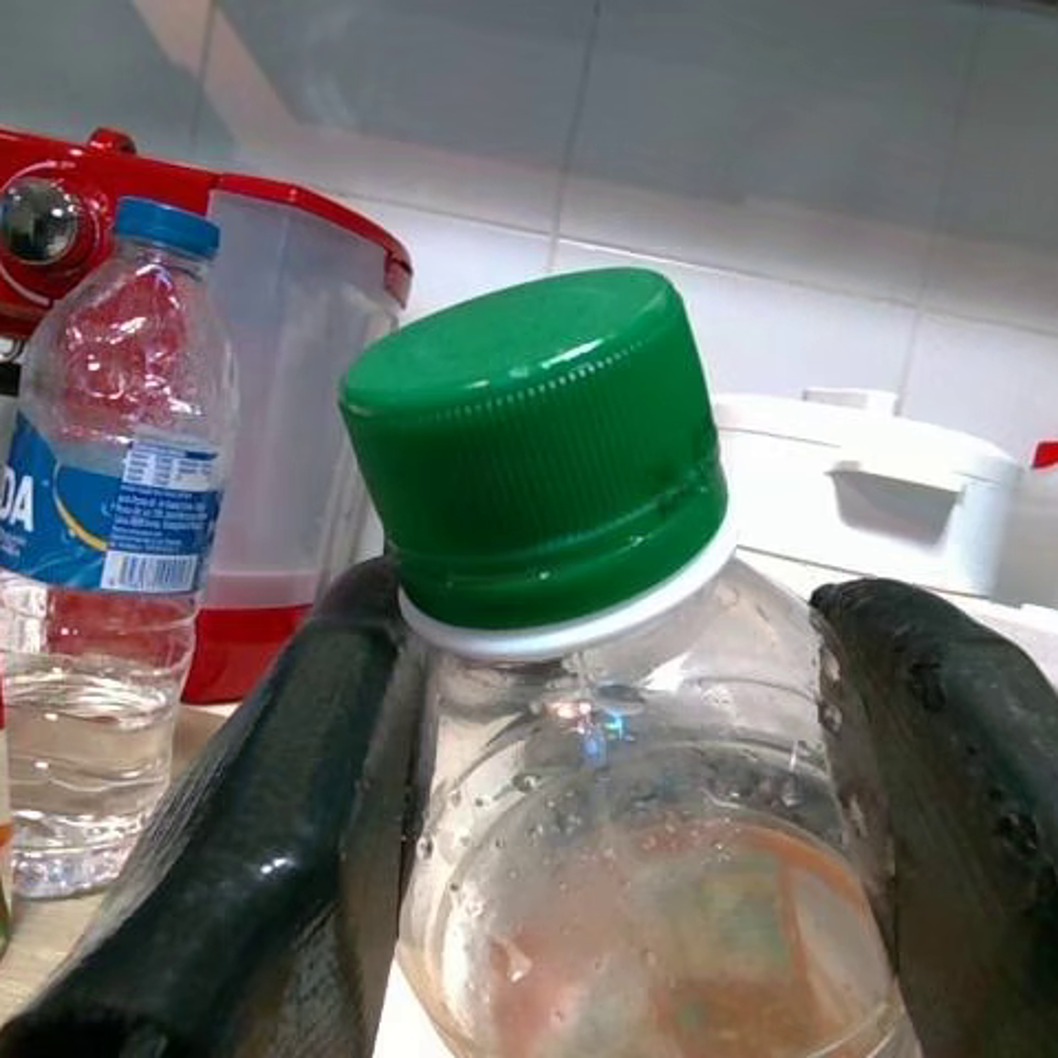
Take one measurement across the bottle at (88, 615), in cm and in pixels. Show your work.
Real size ≈ 19.6 cm
Edges: (38, 895), (163, 206)
Apparent size = √((163 − 38)² + (895 − 206)²) = 700 px
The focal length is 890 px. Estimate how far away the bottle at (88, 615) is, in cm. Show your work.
Distance from the camera = focal length × real size / apparent size = 890 × 19.6 / 700 = 24.9 cm
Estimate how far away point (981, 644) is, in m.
0.07
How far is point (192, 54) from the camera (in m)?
0.64
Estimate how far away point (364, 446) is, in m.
0.07
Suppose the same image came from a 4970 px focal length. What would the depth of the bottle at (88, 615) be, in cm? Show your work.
Distance from the camera = focal length × real size / apparent size = 4970 × 19.6 / 700 = 139.2 cm
